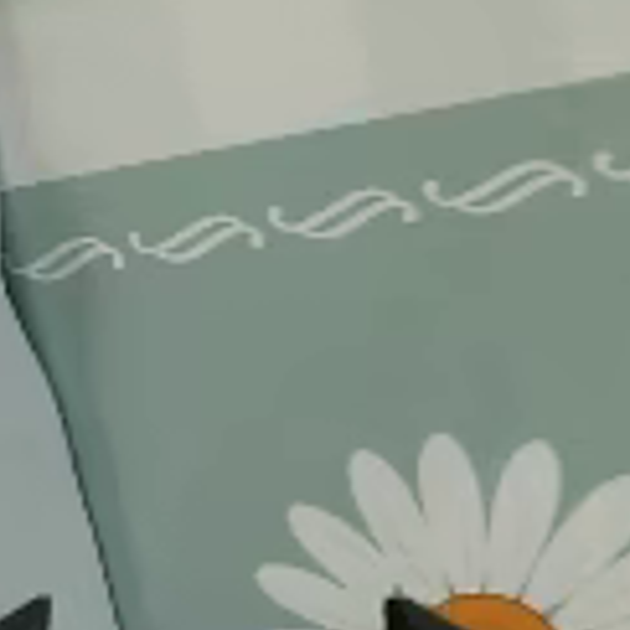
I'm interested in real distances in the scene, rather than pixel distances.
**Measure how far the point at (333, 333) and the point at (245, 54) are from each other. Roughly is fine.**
about 69 mm

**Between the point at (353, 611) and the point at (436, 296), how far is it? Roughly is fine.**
about 93 mm

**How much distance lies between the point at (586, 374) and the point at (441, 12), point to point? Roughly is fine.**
about 88 mm

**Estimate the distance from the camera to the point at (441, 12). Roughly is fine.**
about 260 mm

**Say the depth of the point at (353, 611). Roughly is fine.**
about 317 mm

